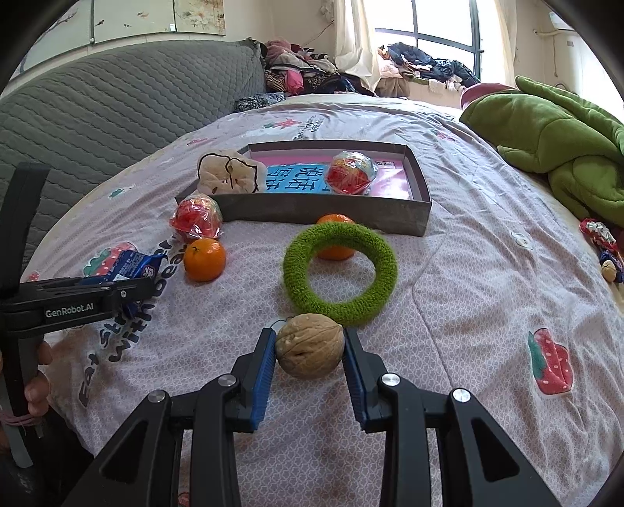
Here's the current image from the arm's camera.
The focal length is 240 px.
Prompt: From this vantage point, how far off is the wrapped red ball at 351,173?
A: 9.3 in B: 14.0 in
Response: A

Prompt: Distance from camera to the plush toy at 228,171 minus distance to the spot at 293,204: what is it?
A: 3.0 in B: 1.3 in C: 2.0 in D: 0.8 in
Response: C

Prompt: Which one is closer to the lens, the walnut at 309,344 or the spot at 204,117, in this image?
A: the spot at 204,117 B: the walnut at 309,344
Response: B

Prompt: How far off is the spot at 132,304 from whoever took this picture?
A: 2.8 in B: 6.1 in
Response: B

Prompt: Depth estimate for the spot at 382,446, please.
A: 13.5 in B: 25.1 in C: 7.2 in D: 3.9 in
Response: D

Prompt: Relative to the spot at 509,308, how far back does the spot at 236,218 sit?
A: 1.1 in B: 4.7 in C: 9.8 in D: 2.3 in
Response: B

